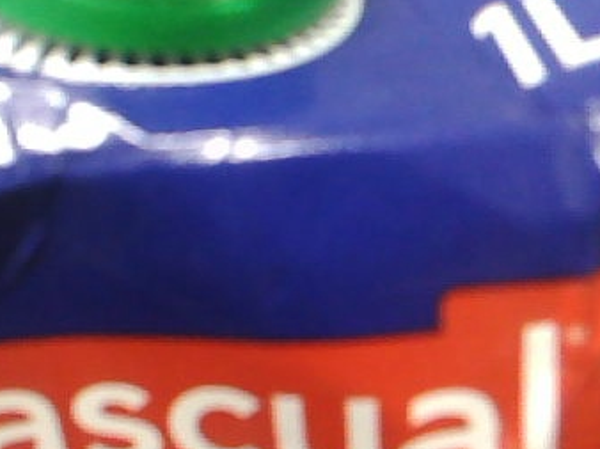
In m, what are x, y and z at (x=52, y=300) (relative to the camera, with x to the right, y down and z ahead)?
(-0.015, 0.005, 0.050)

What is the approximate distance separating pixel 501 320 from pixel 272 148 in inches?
0.72

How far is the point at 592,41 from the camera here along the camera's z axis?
0.185 ft

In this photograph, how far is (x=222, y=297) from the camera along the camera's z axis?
51 millimetres

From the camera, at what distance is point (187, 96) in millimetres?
49

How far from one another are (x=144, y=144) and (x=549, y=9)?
2.9cm

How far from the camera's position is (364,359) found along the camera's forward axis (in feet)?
0.18

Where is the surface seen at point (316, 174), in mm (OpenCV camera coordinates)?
(1, -3, 49)

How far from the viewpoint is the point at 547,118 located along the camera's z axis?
0.05 metres

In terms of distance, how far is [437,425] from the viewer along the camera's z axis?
2.28 inches

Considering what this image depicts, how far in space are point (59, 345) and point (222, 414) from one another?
0.01 meters

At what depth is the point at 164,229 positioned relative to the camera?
0.160ft

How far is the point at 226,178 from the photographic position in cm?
4.8

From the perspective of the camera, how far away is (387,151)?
49mm

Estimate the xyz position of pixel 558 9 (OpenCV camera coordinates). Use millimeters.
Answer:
(17, -14, 58)

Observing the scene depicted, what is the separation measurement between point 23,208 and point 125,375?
0.01 m
